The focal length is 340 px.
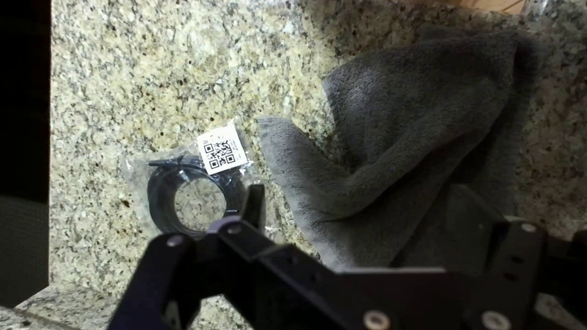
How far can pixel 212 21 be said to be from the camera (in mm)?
405

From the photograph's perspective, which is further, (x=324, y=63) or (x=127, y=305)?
(x=324, y=63)

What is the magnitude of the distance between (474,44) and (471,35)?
21 mm

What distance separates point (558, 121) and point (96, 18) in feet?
1.836

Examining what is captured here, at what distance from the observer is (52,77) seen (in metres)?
0.465

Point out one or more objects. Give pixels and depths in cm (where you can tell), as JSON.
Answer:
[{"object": "clear bag", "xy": [137, 183]}, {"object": "black coil", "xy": [160, 201], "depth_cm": 44.6}, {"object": "grey towel", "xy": [398, 141], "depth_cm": 34.9}]

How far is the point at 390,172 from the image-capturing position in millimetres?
349

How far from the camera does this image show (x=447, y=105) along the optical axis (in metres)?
0.341

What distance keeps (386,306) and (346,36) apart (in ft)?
1.168

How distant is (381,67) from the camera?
1.209ft

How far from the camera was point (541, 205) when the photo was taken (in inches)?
14.94

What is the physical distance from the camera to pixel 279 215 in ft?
1.450

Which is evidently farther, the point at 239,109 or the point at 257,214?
the point at 239,109

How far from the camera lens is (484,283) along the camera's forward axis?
0.080 meters

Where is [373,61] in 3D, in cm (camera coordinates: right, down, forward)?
(8.6, -11.5, 37.0)

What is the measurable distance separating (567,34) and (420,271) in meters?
0.379

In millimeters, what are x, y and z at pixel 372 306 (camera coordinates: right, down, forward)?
(16, 30, 72)

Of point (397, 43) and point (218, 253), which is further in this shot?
point (397, 43)
